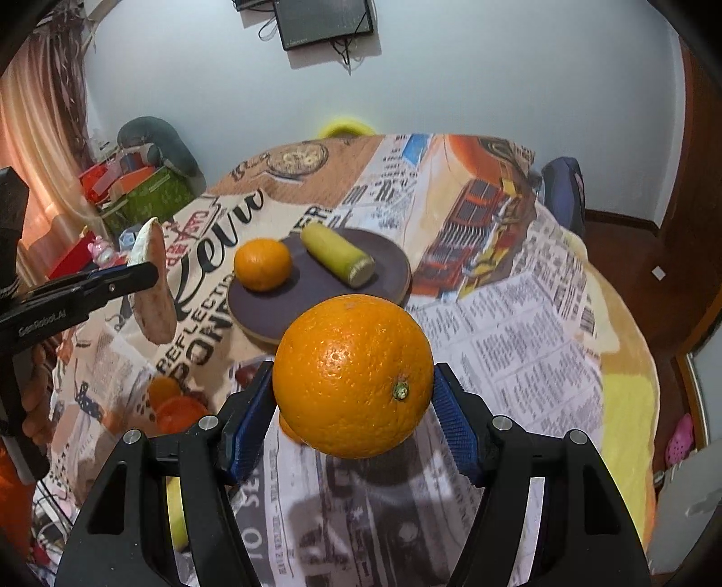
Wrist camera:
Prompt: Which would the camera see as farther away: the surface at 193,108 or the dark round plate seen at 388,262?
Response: the surface at 193,108

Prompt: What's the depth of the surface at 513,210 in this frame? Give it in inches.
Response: 13.5 in

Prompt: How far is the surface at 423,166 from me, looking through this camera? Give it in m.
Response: 0.429 m

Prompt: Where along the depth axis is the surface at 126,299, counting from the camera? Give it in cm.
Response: 32.7 cm

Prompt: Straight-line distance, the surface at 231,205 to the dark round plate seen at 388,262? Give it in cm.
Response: 33.9 cm

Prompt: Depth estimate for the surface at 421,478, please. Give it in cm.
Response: 15.4 cm

